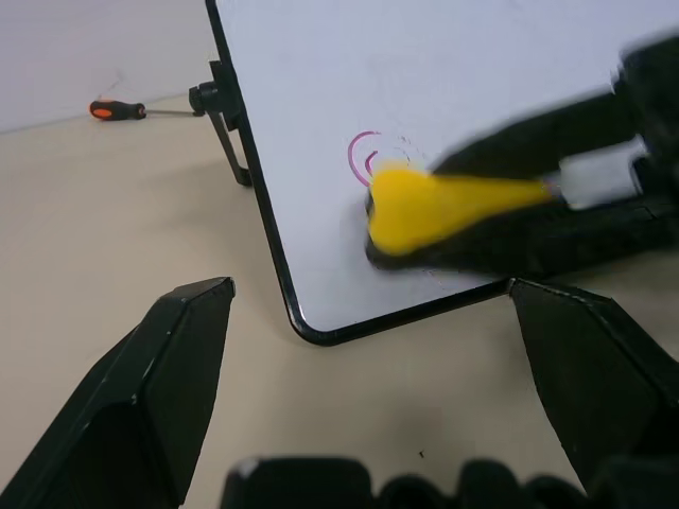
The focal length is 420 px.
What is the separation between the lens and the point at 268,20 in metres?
0.206

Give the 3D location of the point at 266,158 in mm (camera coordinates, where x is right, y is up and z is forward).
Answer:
(-30, 42, 181)

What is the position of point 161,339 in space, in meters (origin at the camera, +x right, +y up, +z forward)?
(-0.029, -0.014, 0.068)

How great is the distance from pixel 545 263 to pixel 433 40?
0.446 ft

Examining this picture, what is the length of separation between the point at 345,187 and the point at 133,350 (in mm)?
126

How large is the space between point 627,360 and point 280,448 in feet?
0.360

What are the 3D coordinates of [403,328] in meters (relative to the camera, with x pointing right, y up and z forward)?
(0.027, -0.030, 0.172)

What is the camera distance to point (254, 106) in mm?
189

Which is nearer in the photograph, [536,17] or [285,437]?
[285,437]

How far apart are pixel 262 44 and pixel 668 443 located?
210 millimetres

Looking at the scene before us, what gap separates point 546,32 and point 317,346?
19.1cm

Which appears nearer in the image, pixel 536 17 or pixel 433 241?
pixel 433 241

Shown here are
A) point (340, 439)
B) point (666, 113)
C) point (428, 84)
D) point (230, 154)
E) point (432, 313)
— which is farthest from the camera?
point (230, 154)

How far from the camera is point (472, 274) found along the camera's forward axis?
168 millimetres

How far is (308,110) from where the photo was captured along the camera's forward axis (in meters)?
0.190

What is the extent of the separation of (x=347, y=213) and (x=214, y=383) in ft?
0.332

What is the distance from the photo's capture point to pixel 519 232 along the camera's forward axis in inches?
5.07

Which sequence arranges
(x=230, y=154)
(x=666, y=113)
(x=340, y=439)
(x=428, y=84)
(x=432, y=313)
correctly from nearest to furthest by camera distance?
(x=666, y=113)
(x=340, y=439)
(x=432, y=313)
(x=428, y=84)
(x=230, y=154)

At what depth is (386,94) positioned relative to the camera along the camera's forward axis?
19.5 cm

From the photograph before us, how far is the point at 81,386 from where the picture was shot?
6.2cm

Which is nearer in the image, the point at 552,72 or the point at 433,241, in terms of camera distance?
the point at 433,241

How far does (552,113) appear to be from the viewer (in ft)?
0.464

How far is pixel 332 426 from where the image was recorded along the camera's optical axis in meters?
0.145
